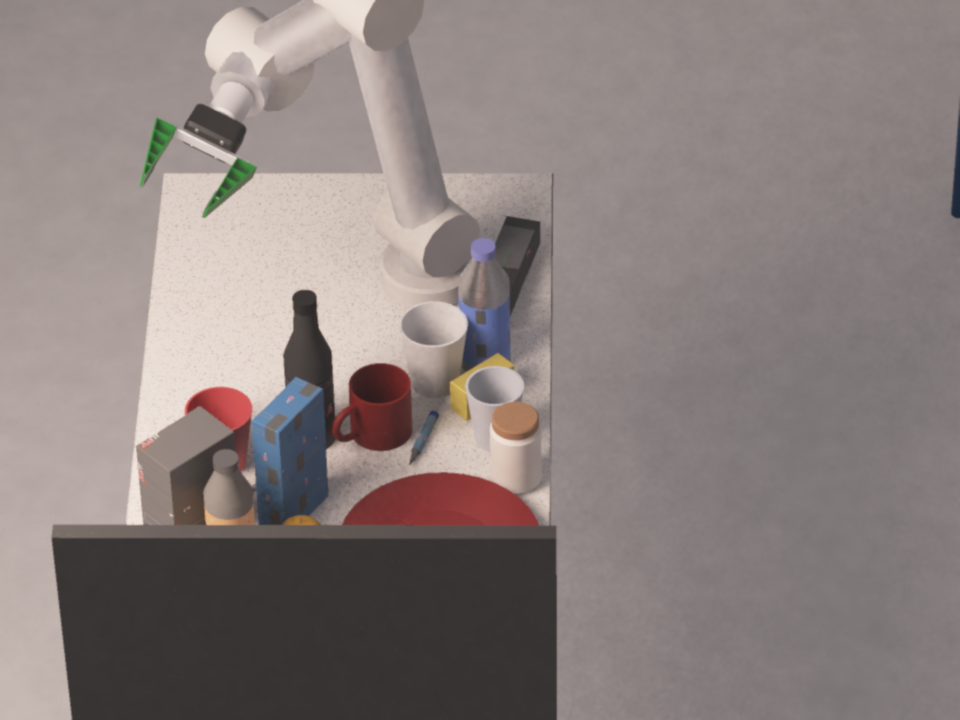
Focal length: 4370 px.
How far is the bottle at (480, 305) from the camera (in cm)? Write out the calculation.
True size: about 6.2 cm
Endpoints: (459, 305), (509, 305)
Size in the image = 509 - 459 = 50 px
Depth = focal length * true size / size in the image = 4370 * 6.2 / 50 = 541.9 cm
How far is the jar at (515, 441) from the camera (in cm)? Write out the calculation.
True size: about 11.5 cm
Endpoints: (515, 402), (515, 493)
Size in the image = 493 - 402 = 91 px
Depth = focal length * true size / size in the image = 4370 * 11.5 / 91 = 552.3 cm
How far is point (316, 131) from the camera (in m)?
7.16
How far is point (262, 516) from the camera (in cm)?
529.9
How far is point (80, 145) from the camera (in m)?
7.14
